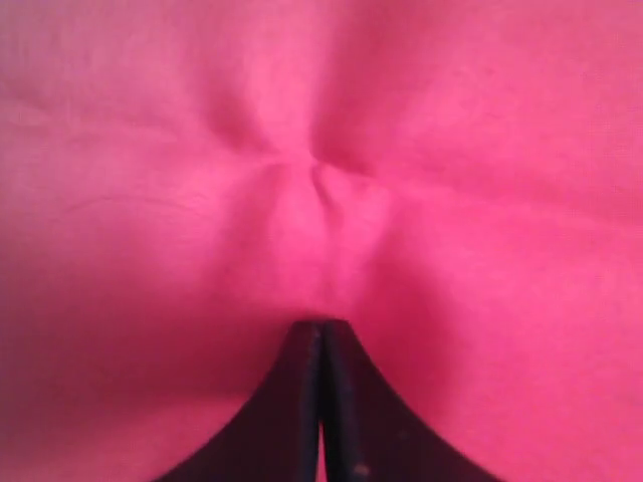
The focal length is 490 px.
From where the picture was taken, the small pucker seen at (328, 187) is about five inches away.
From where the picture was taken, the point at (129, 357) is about five inches away.
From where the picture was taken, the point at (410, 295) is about five inches away.
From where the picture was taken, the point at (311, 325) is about four inches away.
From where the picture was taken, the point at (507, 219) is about five inches away.
